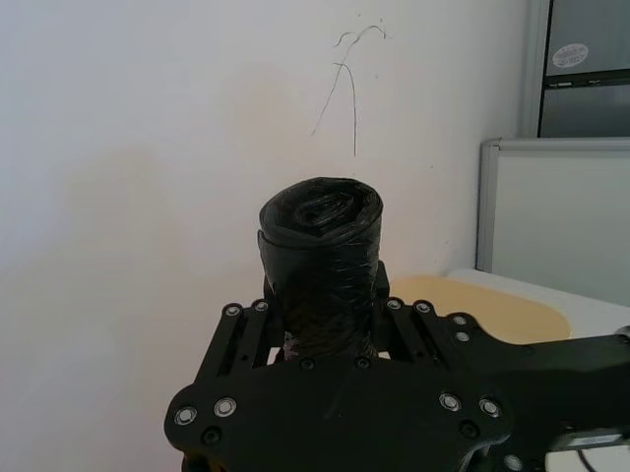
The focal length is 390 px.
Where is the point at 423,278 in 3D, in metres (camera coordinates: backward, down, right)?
(-0.628, 0.062, 0.175)

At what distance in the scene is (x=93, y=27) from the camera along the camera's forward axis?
257 mm

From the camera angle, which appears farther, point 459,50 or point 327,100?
point 459,50

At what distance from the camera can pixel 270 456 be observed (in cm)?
8.7

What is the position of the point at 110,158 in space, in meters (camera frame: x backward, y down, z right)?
(-0.282, -0.060, -0.150)

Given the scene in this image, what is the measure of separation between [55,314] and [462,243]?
740 mm

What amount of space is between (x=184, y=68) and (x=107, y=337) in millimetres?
224

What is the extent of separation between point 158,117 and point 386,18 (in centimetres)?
34.0

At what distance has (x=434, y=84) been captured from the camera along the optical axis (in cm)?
61.4

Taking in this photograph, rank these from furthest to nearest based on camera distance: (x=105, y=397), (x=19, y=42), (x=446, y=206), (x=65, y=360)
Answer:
(x=446, y=206) → (x=105, y=397) → (x=65, y=360) → (x=19, y=42)

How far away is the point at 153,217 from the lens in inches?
12.39

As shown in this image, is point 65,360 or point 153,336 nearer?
point 65,360

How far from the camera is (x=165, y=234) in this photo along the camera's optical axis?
1.070ft

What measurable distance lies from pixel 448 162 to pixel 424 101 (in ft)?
0.469

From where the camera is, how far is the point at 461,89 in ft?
2.254

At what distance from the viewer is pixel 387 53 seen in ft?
1.660

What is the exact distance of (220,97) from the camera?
33.9 centimetres

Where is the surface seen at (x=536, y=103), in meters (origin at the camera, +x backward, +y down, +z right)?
(-0.962, -0.342, 0.554)

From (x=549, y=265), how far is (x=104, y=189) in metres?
0.811

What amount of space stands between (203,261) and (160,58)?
0.562ft

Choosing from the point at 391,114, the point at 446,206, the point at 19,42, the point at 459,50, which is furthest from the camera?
the point at 446,206

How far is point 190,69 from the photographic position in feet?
1.028

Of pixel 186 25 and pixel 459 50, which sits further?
pixel 459 50
